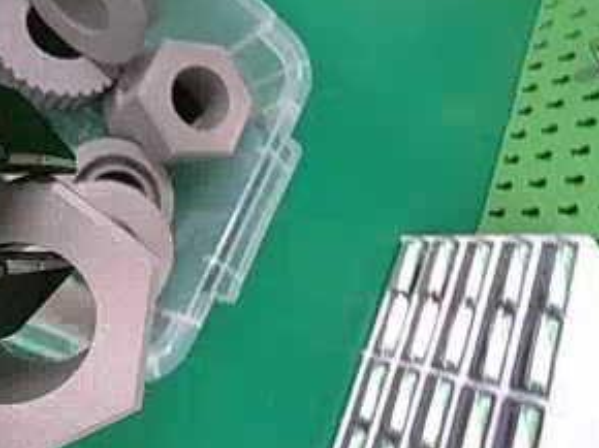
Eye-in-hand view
Suppose the gear gets nudged to the left in the picture; would it end up more centred?

no

Which side of the gear would you tap to send it away from the middle of the picture, left or right?

right

In normalised coordinates running from -1 at the left edge to +1 at the right edge, is the hexagonal gray nut at (205, 102)'s horizontal coordinate negative or positive?

negative

Suppose a tracker confused the two and placed the hex nut at (114, 7) at the hexagonal gray nut at (205, 102)'s location. In the image, is its error toward the left or right?

right

